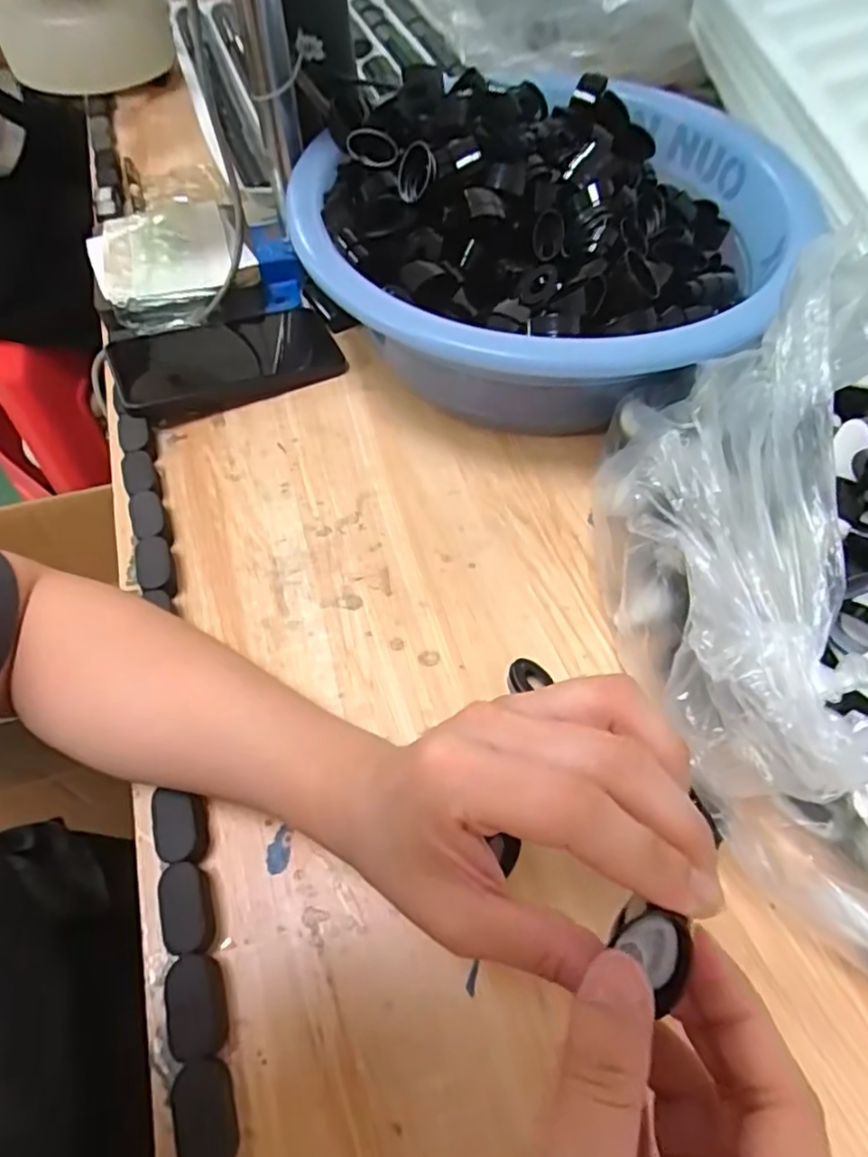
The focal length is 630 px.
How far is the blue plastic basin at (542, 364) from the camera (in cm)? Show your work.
Edges: (319, 287), (819, 196)
Actual size: about 37.6 cm
Size in pixels = sqrt((819 - 319)^2 + (287 - 196)^2) = 508 px
Distance from the camera = focal length * actual size / size in pixels = 630 * 37.6 / 508 = 46.6 cm
